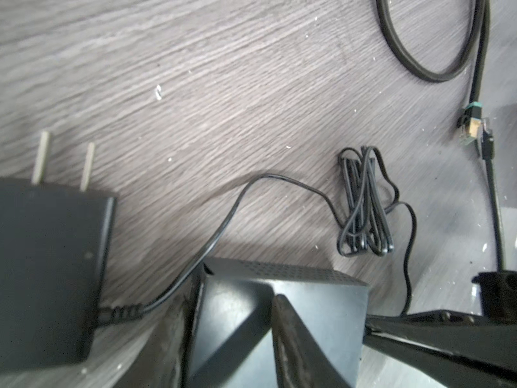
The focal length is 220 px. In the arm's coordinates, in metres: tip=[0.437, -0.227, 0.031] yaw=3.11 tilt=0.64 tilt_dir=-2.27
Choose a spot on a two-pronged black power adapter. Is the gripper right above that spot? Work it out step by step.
Two-pronged black power adapter: at (21, 275)
Going straight down, the gripper lands at: (226, 311)
Error right in the image ≈ -0.065 m
Error up in the image ≈ 0.028 m
Image right, in the arm's axes = (cos(yaw), sin(yaw)) = (cos(3.11), sin(3.11)) = (-1.000, 0.032)
Image up, in the arm's axes = (-sin(yaw), cos(yaw)) = (-0.032, -1.000)
Move = error right × image right + error up × image up = -0.065 × (-1.000, 0.032) + 0.028 × (-0.032, -1.000) = (0.064, -0.030) m
New position = tip + move = (0.437, -0.227) + (0.064, -0.030) = (0.501, -0.257) m
Distance to move = √(0.064² + (-0.030)²) = 0.071 m
Lined up (within 0.02 m)? 0.071 ≥ 0.02, so no
